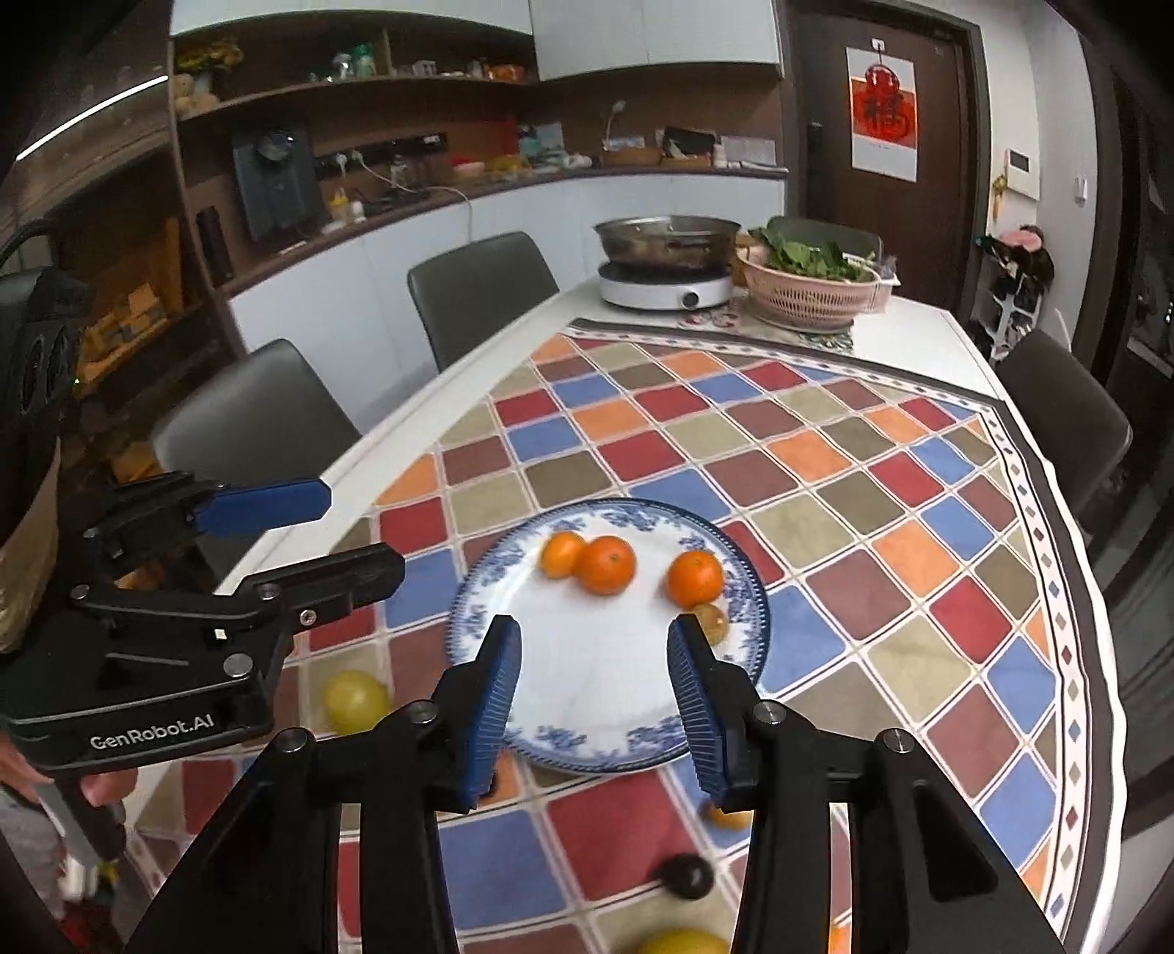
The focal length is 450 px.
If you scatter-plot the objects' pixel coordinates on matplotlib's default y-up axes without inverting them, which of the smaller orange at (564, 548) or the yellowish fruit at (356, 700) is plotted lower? The smaller orange
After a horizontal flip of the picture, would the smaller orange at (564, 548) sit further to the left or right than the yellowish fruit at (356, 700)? Left
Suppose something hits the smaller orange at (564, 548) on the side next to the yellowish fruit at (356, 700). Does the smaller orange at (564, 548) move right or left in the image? Right
